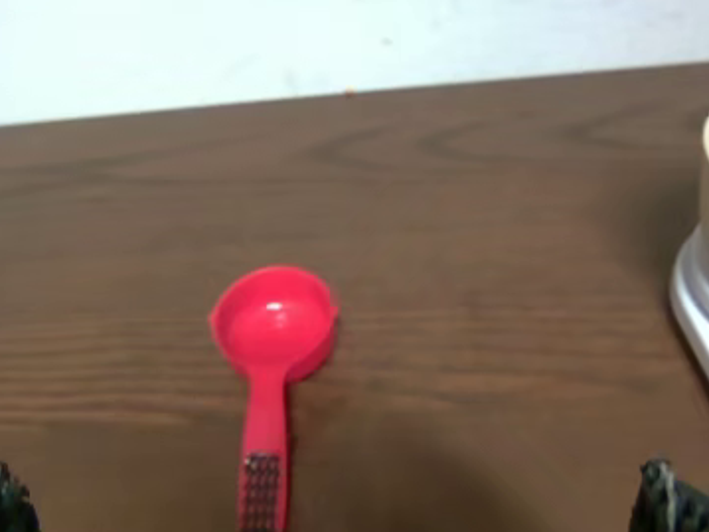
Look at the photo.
> Is distance camera to the spot at (192,180) smaller than 30 cm?
nope
> What depth would a depth sensor at the camera report for the spot at (222,527), in cm?
About 27.9 cm from the camera.
> So how far away from us is the spot at (702,246) in this picture, in cm?
I'd estimate 32.7 cm.
> camera to the spot at (427,358) distance pls
[cm]
34.5 cm from the camera.
> What's the distance to the spot at (32,455) from the camera position, in cm?
Depth: 31.4 cm.
> Let me know the depth of the spot at (28,129). [cm]
Maybe 58.4 cm.
